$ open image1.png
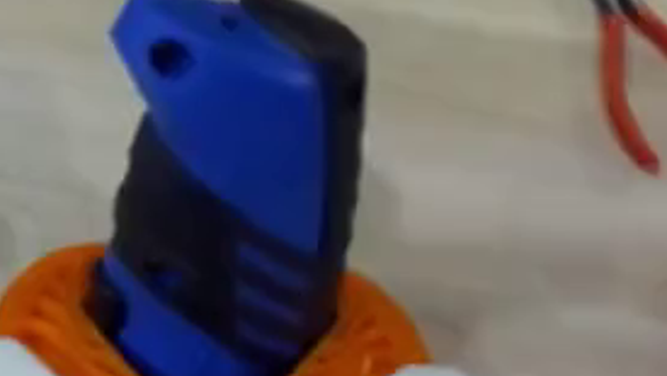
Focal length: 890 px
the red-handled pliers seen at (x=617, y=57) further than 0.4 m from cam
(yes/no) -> Yes.
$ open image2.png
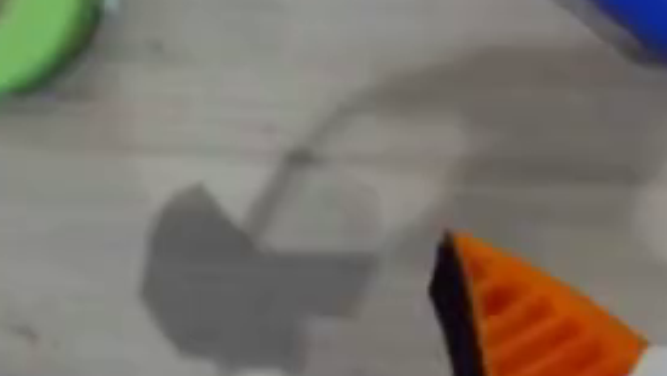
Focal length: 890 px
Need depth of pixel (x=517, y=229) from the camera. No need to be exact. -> Its depth is about 0.33 m.
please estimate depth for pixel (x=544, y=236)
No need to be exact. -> Roughly 0.33 m.
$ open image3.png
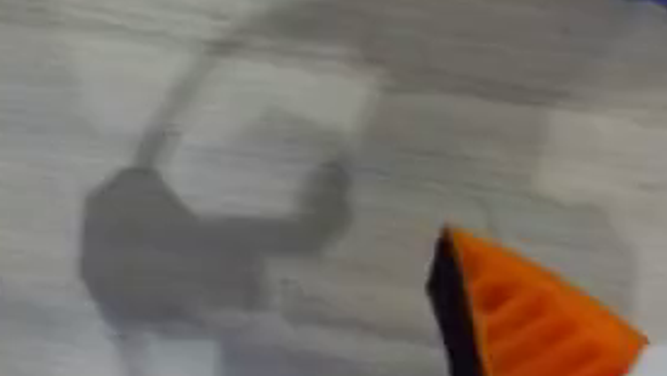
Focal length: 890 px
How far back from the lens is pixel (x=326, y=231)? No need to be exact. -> Pixel (x=326, y=231) sits about 0.32 m away.
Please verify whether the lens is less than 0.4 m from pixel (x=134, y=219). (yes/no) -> Yes.
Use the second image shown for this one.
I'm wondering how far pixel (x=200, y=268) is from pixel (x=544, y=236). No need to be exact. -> Looks like 0.13 m.
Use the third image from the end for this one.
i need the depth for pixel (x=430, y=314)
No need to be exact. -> Roughly 0.47 m from the viewpoint.
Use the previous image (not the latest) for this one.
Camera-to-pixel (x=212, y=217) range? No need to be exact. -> 0.34 m from the camera.
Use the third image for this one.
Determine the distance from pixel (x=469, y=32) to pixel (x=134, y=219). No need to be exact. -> roughly 0.13 m
